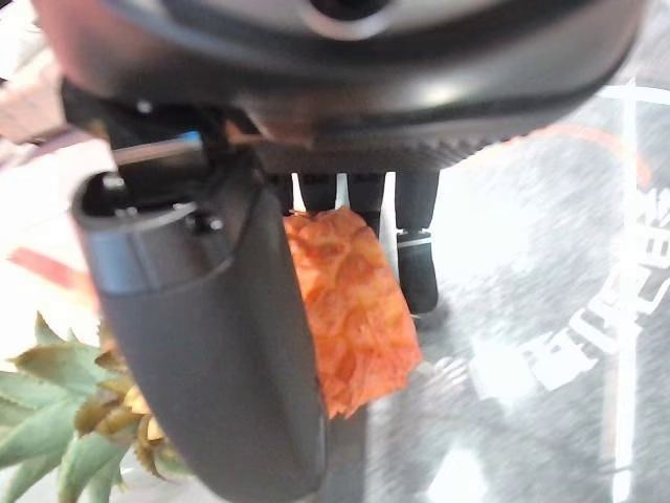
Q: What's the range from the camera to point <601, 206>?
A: 0.191 m
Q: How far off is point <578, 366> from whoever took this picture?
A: 0.154 m
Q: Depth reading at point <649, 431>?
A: 0.131 m
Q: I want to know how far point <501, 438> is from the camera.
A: 0.153 m
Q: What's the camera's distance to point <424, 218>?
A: 0.135 m
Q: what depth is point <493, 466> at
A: 0.149 m
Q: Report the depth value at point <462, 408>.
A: 0.166 m
